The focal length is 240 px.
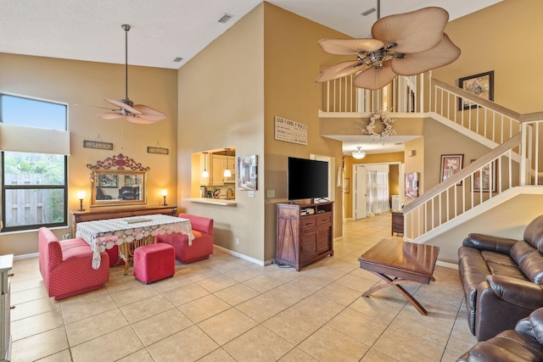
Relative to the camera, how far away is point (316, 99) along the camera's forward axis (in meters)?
5.20

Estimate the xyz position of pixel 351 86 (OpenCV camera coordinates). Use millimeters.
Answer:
(1958, -2300, 5953)

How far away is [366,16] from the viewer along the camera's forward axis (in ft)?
16.7

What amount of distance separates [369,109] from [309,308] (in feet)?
16.8

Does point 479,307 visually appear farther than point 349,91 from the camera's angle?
No

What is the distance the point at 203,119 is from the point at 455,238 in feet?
18.1

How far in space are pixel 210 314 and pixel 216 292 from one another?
1.81 ft

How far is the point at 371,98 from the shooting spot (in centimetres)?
612

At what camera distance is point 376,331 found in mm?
2414

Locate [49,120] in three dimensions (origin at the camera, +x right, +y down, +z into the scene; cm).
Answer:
(-441, -120, 484)

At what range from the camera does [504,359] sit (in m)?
1.25

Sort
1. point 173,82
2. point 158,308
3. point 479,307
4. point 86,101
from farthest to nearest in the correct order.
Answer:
1. point 173,82
2. point 86,101
3. point 158,308
4. point 479,307

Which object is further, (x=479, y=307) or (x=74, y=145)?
(x=74, y=145)

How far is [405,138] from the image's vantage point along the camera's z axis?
18.1 feet

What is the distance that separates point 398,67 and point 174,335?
347 cm

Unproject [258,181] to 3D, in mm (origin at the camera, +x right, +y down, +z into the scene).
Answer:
(-232, 0, 4301)

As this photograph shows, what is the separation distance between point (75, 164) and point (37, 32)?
2.38 meters

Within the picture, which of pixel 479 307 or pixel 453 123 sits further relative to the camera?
pixel 453 123

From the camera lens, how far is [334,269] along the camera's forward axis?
13.4 ft

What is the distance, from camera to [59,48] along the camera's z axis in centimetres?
447

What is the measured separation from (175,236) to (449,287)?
4355mm

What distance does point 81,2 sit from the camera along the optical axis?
3.41 m

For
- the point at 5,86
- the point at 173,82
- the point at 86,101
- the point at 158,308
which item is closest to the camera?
the point at 158,308
